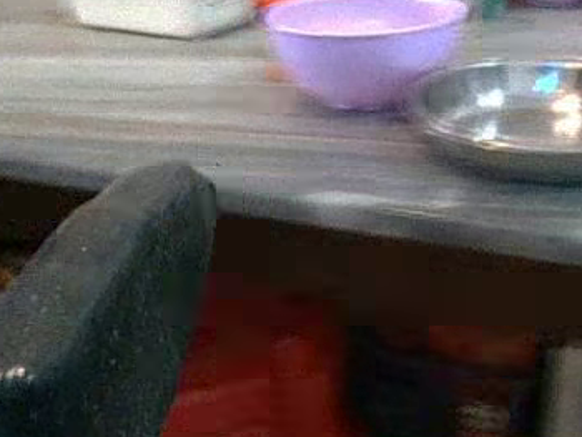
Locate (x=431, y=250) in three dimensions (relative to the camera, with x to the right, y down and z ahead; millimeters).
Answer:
(70, 16, 331)

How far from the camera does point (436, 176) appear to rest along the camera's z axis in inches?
13.65

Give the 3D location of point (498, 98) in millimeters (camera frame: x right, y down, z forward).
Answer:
(129, -74, 405)

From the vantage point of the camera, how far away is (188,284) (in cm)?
9.2

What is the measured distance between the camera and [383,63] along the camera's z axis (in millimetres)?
397

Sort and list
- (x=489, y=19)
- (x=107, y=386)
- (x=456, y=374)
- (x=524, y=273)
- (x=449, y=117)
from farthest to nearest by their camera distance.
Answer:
(x=456, y=374) → (x=489, y=19) → (x=449, y=117) → (x=524, y=273) → (x=107, y=386)

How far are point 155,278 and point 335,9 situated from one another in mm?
449

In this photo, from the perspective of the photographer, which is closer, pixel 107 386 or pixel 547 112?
pixel 107 386

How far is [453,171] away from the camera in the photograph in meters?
0.350

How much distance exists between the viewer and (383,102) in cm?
42.2

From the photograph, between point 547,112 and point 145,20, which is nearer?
point 547,112

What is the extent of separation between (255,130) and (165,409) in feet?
1.156

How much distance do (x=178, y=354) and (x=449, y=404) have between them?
3.253ft

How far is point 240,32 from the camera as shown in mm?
674

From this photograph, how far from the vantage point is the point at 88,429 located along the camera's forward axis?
67mm

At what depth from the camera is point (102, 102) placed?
1.634 ft

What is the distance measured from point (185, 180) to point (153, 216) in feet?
0.044

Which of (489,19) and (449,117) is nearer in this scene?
(449,117)

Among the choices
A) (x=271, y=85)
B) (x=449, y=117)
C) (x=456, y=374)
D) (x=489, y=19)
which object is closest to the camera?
(x=449, y=117)

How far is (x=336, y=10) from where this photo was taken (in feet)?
1.625

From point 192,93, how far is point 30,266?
442 mm

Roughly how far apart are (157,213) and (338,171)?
0.284 metres

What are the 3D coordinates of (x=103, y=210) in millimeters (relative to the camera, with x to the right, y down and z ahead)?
(-22, -1, 83)
